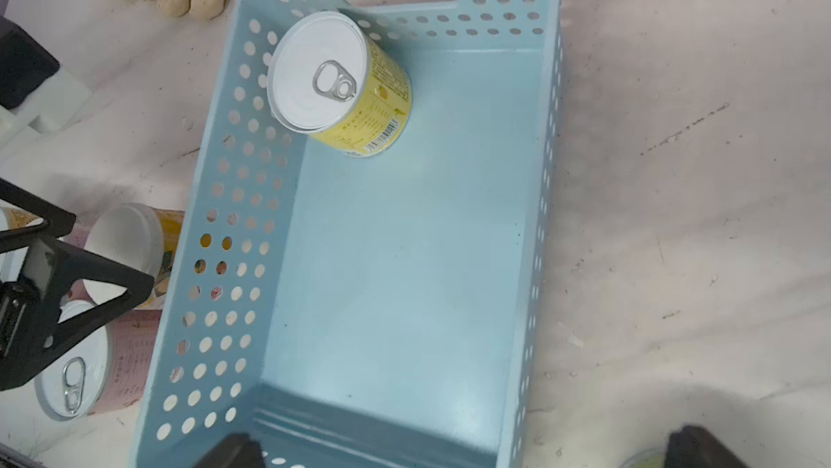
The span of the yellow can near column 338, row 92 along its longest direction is 9.5 centimeters.
